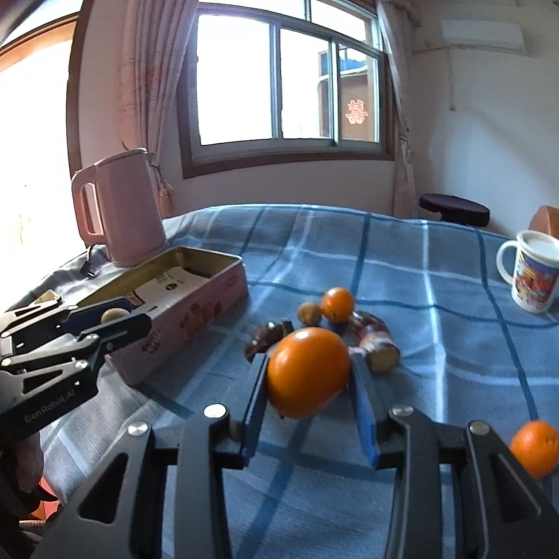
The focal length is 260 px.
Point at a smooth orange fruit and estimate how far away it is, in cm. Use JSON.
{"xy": [308, 369], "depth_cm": 9.7}
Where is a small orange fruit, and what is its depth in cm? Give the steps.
Location: (336, 305)
Edge pixels: (328, 319), (346, 289)
Span in pixels = √((346 - 328)² + (319 - 289)²) = 35 px
True span ≈ 3.7 cm
Distance from the camera = focal length × true span / span in pixels = 260 × 3.7 / 35 = 27.5 cm
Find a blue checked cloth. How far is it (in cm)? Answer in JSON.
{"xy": [477, 357], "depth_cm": 22.3}
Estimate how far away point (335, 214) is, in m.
0.460
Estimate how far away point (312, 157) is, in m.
1.550
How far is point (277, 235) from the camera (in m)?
0.464
